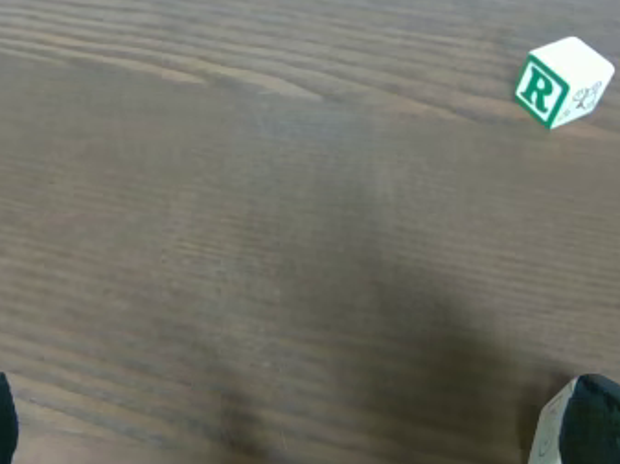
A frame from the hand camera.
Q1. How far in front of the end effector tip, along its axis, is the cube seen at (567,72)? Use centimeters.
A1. The axial distance from the jaws to the cube seen at (567,72) is 20.9 cm.

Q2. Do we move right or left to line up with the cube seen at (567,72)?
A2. Relative to the gripper, the cube seen at (567,72) is on the right.

